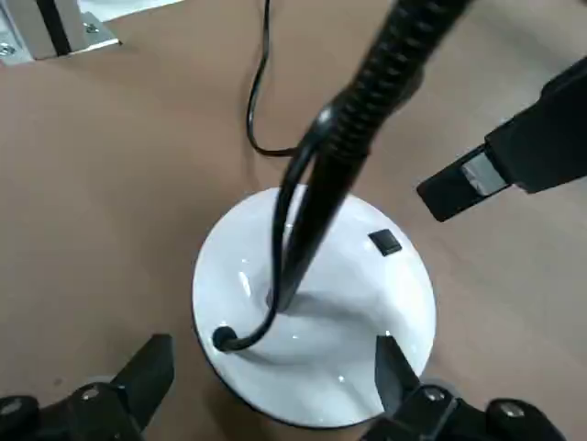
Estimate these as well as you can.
Input: gripper to the small black switch at <385, 241> move?? left right up down fwd back
Give it in mm. No need to be exact. Answer in JSON. Positive means right and up and forward.
Output: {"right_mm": 63, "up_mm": 32, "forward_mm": 71}
